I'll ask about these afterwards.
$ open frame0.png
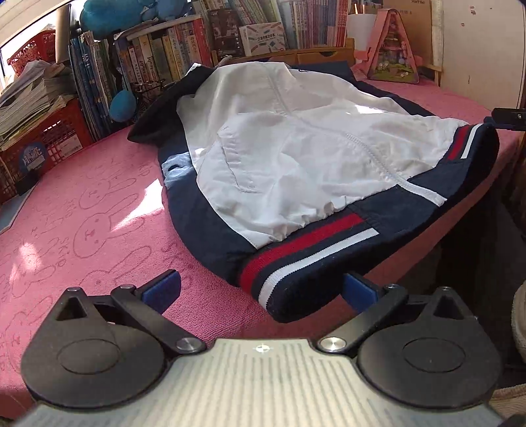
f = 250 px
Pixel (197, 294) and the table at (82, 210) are 9.5in apart.
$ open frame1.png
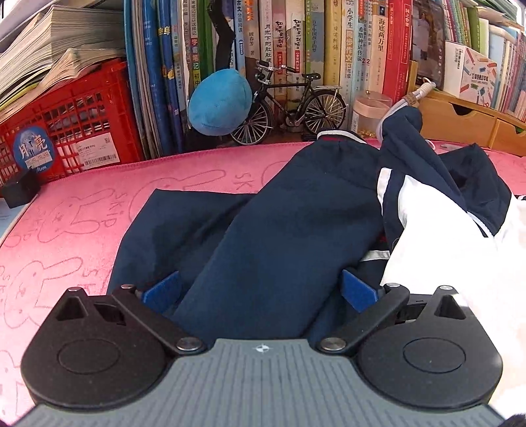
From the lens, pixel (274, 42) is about 10.0in away.
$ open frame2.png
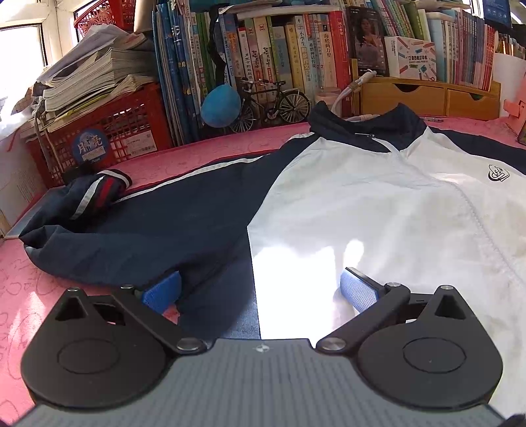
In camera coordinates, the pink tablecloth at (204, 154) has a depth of 15.2in.
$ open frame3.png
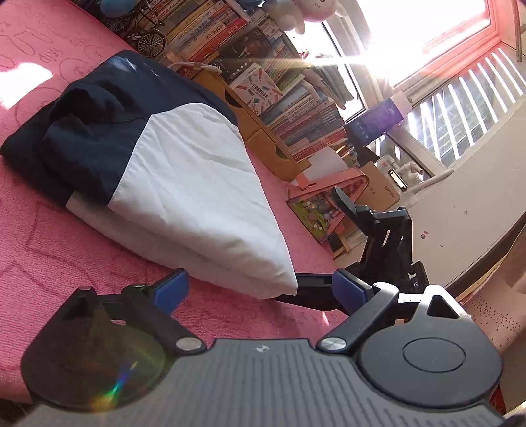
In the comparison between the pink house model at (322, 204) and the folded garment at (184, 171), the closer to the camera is the folded garment.
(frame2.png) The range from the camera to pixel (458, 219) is 6.2in.
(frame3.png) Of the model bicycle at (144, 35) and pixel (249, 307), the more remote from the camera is the model bicycle at (144, 35).
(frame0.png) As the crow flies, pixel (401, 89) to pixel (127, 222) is 27.7in.
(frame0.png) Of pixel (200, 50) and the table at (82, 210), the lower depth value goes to the table at (82, 210).
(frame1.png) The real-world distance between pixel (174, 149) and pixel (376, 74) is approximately 11.8in.
